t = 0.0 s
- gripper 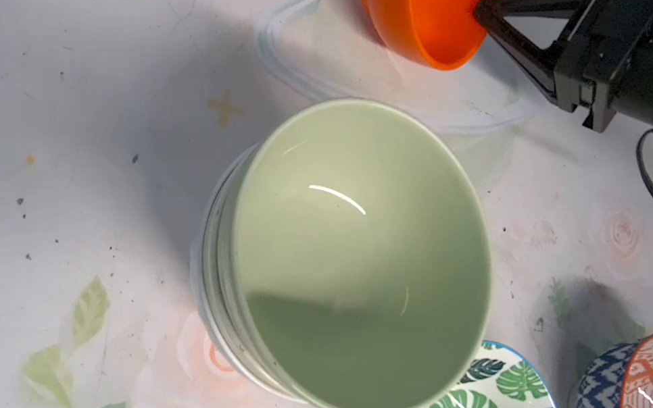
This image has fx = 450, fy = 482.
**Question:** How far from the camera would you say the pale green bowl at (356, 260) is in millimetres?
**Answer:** 229 mm

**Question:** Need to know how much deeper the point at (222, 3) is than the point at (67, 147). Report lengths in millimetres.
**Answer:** 60 mm

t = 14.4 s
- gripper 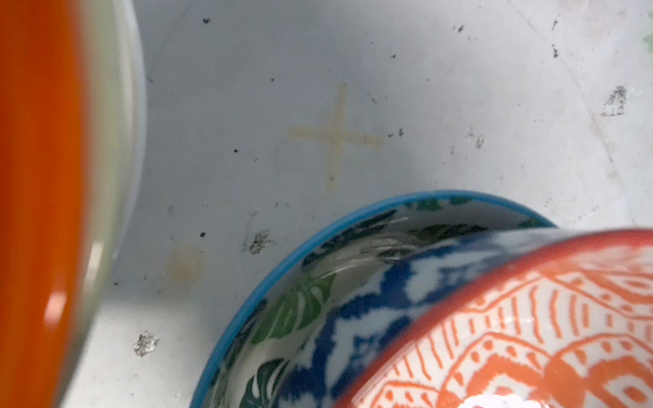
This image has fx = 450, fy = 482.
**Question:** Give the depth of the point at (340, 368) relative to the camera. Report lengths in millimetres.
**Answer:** 76 mm

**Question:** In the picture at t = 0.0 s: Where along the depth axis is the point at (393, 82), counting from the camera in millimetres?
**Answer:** 341 mm

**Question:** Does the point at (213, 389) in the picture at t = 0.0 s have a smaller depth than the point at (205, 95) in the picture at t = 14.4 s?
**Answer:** no

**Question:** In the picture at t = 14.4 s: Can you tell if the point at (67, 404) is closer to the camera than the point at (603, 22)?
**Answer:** yes

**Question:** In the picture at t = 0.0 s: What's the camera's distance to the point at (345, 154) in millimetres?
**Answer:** 211 mm

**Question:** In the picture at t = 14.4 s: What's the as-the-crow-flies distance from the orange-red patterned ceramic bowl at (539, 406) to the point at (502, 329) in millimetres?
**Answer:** 27 mm

